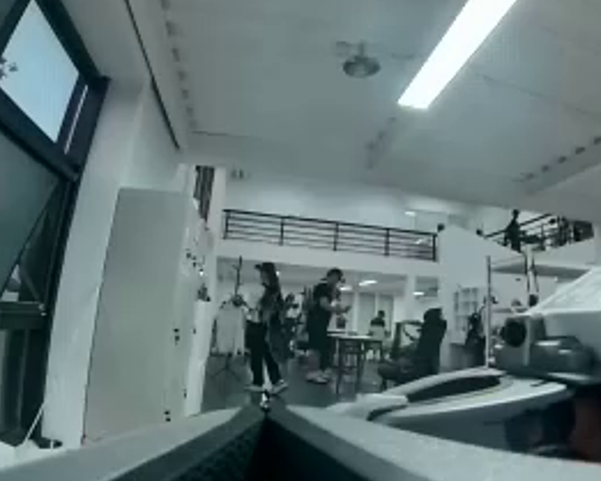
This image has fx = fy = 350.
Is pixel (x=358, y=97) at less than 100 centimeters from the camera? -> No
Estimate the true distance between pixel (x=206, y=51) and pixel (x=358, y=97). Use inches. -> About 47.2 inches, straight-line.
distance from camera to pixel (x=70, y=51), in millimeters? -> Pixel (x=70, y=51) sits about 1600 millimeters away.
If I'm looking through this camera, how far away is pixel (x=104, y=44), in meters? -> Roughly 1.685 meters.
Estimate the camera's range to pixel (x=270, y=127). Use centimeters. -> I'd say 314.9 centimeters.
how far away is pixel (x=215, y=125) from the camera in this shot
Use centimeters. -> Around 313.8 centimeters.
